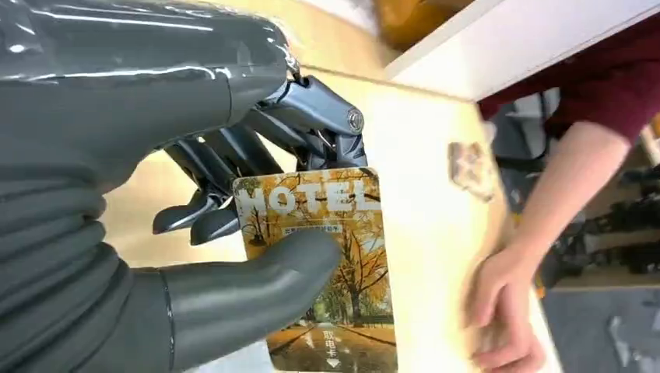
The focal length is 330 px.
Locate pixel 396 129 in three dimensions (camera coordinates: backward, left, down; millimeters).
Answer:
(-337, -61, -60)

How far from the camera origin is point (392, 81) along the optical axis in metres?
0.355

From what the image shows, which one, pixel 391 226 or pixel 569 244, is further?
pixel 569 244

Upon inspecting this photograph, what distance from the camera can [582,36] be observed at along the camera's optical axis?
348mm

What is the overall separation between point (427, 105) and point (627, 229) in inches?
68.57

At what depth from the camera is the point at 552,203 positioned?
389 millimetres

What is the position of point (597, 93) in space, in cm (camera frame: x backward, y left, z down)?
(-42.4, -33.7, -12.2)

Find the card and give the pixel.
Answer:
(359, 268)

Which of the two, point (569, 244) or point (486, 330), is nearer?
point (486, 330)

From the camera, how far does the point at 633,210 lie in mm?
1517

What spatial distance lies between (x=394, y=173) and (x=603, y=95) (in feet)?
1.041

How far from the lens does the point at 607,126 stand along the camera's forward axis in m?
0.401

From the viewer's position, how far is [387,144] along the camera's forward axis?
320 millimetres

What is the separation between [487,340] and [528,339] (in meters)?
0.044

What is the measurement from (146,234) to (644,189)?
205.3 cm

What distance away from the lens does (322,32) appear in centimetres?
30.1

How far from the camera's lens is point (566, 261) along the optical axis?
1.817 m
